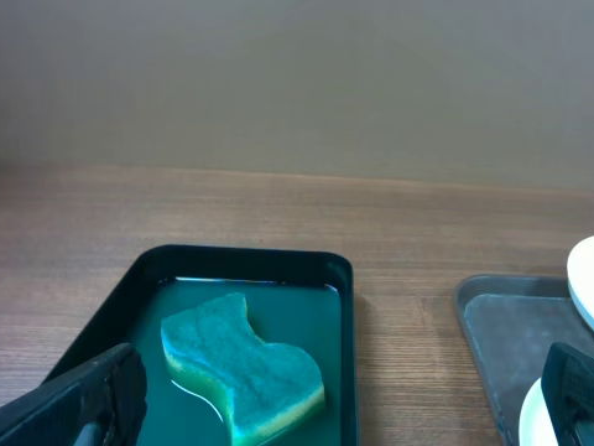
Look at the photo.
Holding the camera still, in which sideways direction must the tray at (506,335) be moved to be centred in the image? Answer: left
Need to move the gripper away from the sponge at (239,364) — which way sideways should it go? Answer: right
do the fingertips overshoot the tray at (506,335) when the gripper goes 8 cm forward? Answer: Nope.
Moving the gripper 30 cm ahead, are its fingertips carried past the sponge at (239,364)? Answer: Yep.
